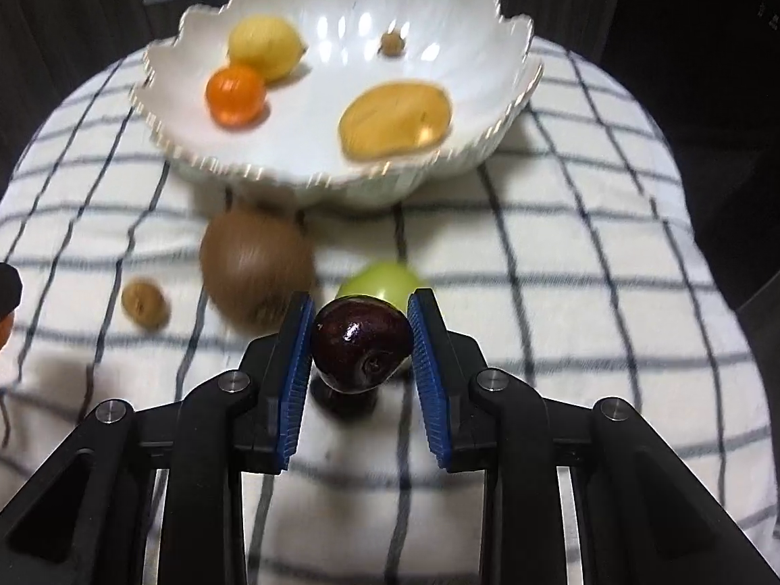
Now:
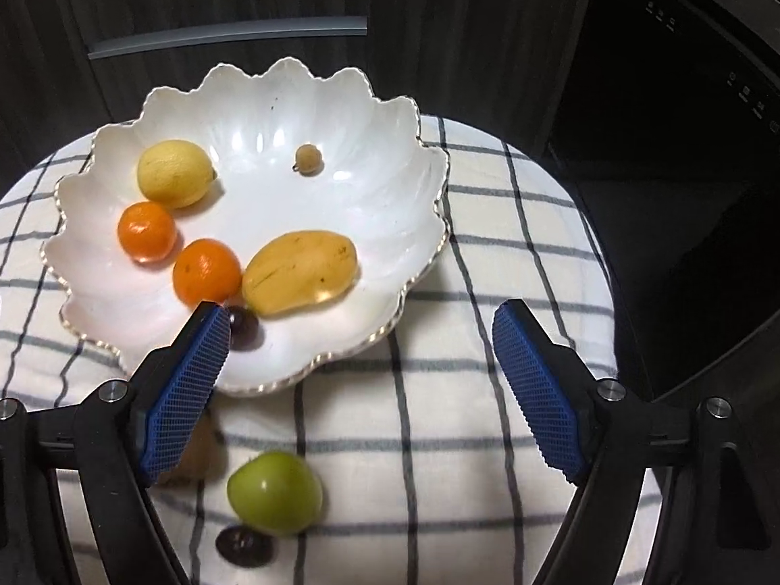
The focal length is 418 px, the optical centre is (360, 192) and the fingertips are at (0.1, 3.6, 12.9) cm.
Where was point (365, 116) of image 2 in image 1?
[446, 7]
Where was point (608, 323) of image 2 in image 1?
[679, 190]
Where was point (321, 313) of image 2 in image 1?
[419, 153]
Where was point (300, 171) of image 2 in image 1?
[385, 53]
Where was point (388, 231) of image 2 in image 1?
[475, 94]
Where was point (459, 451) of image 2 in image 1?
[566, 286]
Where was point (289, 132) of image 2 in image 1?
[372, 23]
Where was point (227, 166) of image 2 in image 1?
[313, 48]
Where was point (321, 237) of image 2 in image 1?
[418, 85]
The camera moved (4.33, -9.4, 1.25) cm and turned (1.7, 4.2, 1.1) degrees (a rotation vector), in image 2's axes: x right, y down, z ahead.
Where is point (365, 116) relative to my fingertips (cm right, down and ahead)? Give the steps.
Match in image 1: (446, 7)
Lens distortion: too large to triangulate
Depth ≈ 33.4 cm
Right of the camera = (x - centre x) * depth / focal length = (365 - 360) * 33.4 / 418 = 0.4 cm
Down from the camera = (y - centre y) * depth / focal length = (116 - 192) * 33.4 / 418 = -6.1 cm
From the fingertips = (right, down, depth) - fingertips = (0.4, -6.1, 33.4) - (0.1, 3.6, 12.9) = (0.3, -9.7, 20.5) cm
If I closed now, would that point be between the fingertips? no
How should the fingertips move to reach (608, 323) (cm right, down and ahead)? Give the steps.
Match in image 1: (679, 190)
Lens distortion: too large to triangulate
Depth ≈ 25.4 cm
Right of the camera ≈ 18.1 cm
Down from the camera ≈ 9.5 cm
From the fingertips = (right, down, depth) - fingertips = (18.1, 9.5, 25.4) - (0.1, 3.6, 12.9) = (18.0, 5.9, 12.5) cm
If I closed now, would that point be between the fingertips? no
